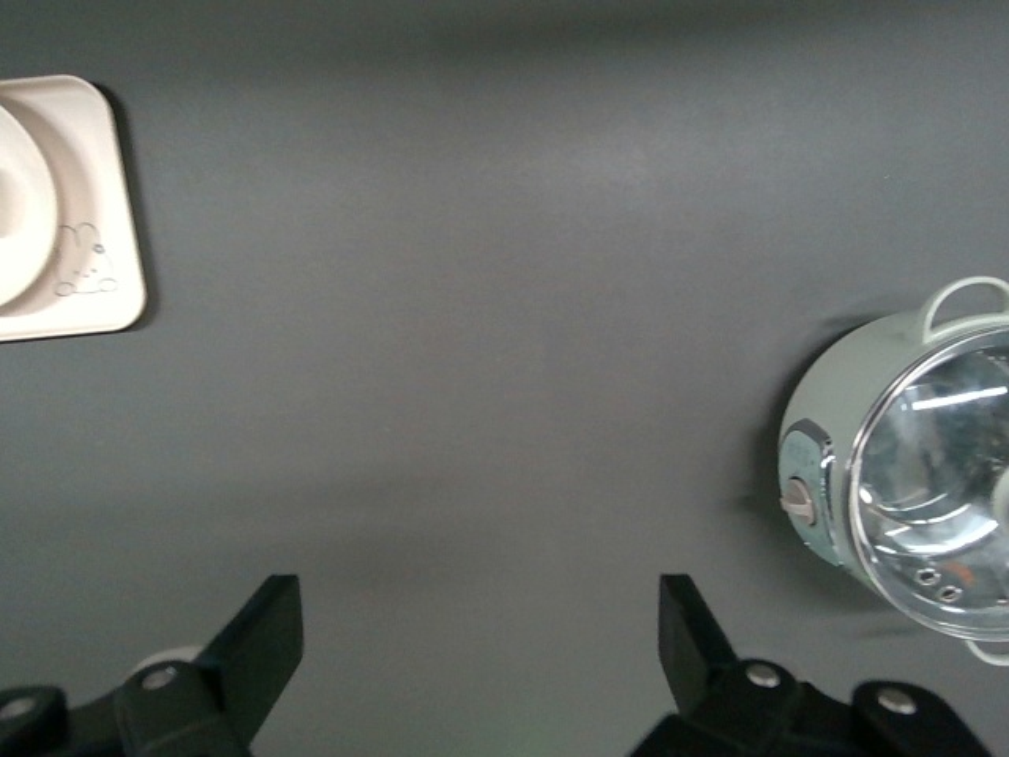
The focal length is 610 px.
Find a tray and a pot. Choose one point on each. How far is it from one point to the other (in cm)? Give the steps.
Tray: at (111, 237), depth ≈ 55.8 cm
Pot: at (907, 489), depth ≈ 53.1 cm
Offset in the image plane ≈ 75.2 cm
Depth offset = 55.8 - 53.1 = 2.7 cm
Total distance = sqrt(offset in the image plane^2 + depth offset^2) = sqrt(75.2^2 + 2.7^2) = 75.2 cm
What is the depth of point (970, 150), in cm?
53.3
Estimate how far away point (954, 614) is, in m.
0.453
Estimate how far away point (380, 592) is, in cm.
61.2
